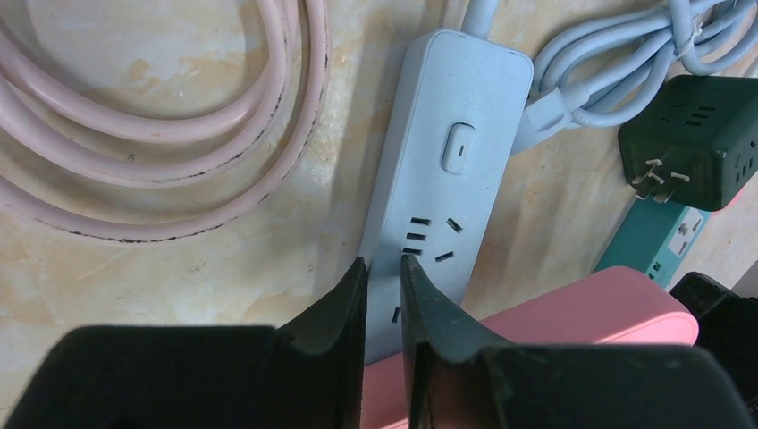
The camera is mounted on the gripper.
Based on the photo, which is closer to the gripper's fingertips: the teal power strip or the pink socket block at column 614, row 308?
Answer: the pink socket block
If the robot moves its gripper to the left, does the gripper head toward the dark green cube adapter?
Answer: no
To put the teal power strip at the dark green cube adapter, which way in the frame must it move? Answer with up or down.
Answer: up
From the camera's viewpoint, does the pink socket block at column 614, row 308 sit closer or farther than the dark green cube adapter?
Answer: closer
